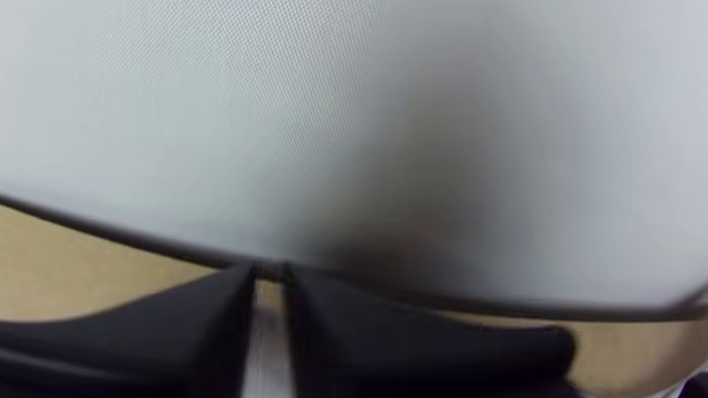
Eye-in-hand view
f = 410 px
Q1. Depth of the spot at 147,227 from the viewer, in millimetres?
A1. Looks like 203 millimetres.

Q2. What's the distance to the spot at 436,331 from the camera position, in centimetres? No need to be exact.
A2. 6 centimetres from the camera.

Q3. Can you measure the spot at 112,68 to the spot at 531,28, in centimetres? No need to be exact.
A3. That's roughly 16 centimetres.

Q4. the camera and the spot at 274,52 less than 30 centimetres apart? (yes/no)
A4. yes

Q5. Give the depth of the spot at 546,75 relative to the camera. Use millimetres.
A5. About 146 millimetres from the camera.

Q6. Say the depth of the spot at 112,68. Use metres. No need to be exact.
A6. 0.13 metres from the camera.

